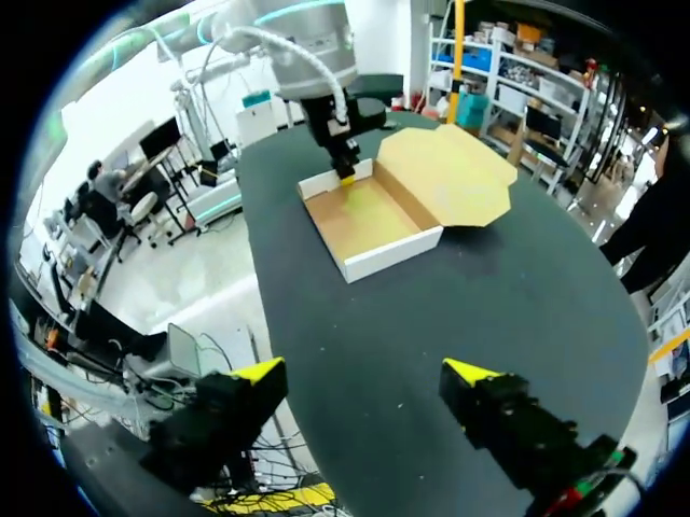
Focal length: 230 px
**Range to the box at (x=372, y=221)?
1) 61.5 cm 2) 34.4 cm**
2

**Range to the spot at pixel (x=195, y=329)?
1) 102.0 cm 2) 182.6 cm 3) 56.9 cm**
1

**Range to the spot at pixel (x=442, y=119)?
1) 228.5 cm 2) 127.8 cm**
1

**Range to the spot at pixel (x=473, y=182)?
1) 61.0 cm 2) 30.0 cm 3) 42.8 cm**
2

**Range to the spot at pixel (x=348, y=425)?
1) 19.0 cm 2) 10.3 cm**
1

**Range to the spot at pixel (x=208, y=178)?
1) 128.3 cm 2) 225.9 cm 3) 397.9 cm 4) 72.8 cm**
1

